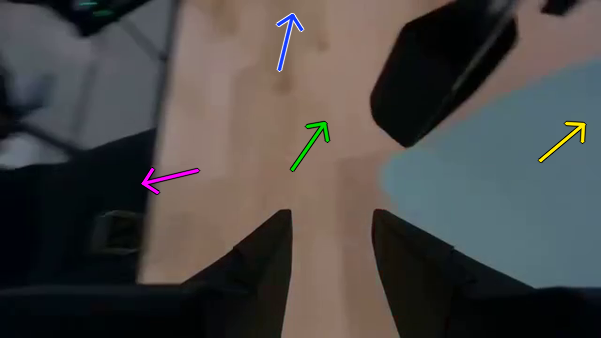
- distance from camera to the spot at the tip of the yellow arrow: 20.5 cm
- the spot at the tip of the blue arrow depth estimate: 36.3 cm
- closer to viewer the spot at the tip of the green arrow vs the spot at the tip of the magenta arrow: The spot at the tip of the green arrow
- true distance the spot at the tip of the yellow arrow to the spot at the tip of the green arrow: 19.4 cm
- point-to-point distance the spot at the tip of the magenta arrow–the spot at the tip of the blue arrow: 28.2 cm
